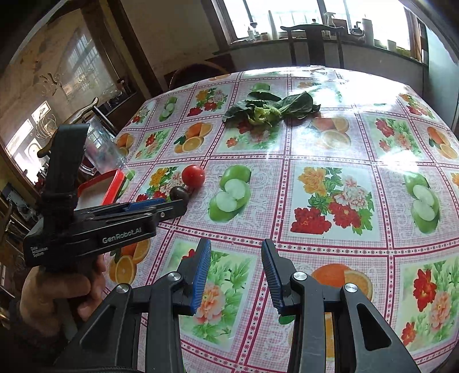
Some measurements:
### Looking at the red tomato located at (193, 175), how wide is it?
3 centimetres

